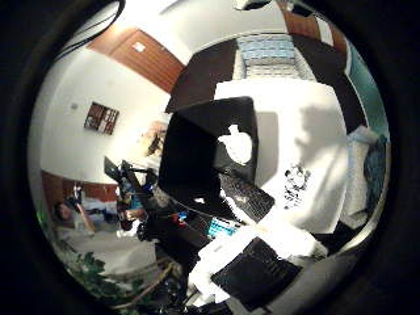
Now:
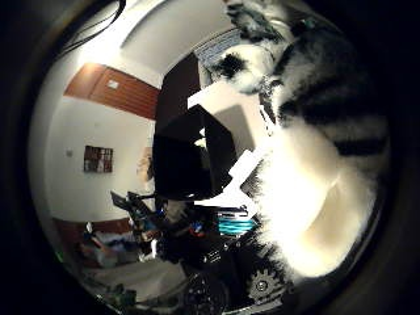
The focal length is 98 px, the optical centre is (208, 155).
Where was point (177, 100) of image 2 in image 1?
[203, 82]
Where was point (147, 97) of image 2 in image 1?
[169, 69]
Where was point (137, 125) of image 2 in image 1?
[150, 94]
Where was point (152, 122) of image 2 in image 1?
[168, 96]
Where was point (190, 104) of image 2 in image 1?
[219, 91]
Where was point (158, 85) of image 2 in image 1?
[184, 61]
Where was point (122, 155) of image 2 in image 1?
[127, 121]
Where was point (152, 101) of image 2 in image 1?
[173, 75]
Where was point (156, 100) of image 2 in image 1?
[178, 75]
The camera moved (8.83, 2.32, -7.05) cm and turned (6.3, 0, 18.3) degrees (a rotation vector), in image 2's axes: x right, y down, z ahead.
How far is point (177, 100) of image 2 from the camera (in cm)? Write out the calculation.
Same point in image 1: (203, 82)
Lens distortion: too large to triangulate
Estimated depth: about 221.3 cm
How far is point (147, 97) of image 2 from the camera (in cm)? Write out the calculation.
Same point in image 1: (169, 69)
Lens distortion: too large to triangulate
Estimated depth: about 256.4 cm
